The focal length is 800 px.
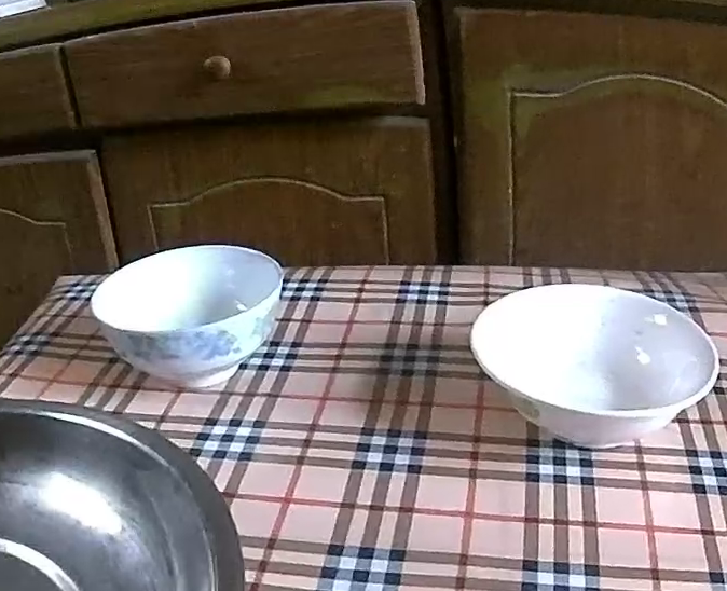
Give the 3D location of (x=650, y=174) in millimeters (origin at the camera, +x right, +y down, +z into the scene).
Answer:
(287, -126, 757)

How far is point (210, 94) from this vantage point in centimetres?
78.7

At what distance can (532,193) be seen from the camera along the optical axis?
2.595ft

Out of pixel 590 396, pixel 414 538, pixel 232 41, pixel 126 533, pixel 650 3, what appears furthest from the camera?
pixel 232 41

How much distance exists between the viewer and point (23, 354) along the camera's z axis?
59.1 cm

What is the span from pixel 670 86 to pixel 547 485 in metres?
0.461

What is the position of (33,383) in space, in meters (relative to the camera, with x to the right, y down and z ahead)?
(-0.239, 0.061, 0.550)

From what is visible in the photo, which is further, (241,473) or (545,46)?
(545,46)

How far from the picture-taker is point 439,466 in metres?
0.453

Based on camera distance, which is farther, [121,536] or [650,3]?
[650,3]

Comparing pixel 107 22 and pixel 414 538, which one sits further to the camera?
pixel 107 22

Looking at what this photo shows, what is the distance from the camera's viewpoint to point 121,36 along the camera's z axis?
0.775 meters

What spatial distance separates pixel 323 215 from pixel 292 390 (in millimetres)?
355

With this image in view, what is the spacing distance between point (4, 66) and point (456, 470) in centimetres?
67.8

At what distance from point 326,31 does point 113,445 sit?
0.624 m

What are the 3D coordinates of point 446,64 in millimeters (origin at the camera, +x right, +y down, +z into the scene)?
(87, -225, 762)

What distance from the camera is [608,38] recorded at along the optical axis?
712 millimetres

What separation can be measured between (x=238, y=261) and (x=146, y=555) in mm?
413

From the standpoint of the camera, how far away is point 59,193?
2.899 ft

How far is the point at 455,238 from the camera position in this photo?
0.869 m

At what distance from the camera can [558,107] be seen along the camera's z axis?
2.458 ft

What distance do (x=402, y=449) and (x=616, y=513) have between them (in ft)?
0.432

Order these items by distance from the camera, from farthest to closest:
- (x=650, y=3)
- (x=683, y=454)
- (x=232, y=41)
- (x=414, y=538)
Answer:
(x=232, y=41), (x=650, y=3), (x=683, y=454), (x=414, y=538)
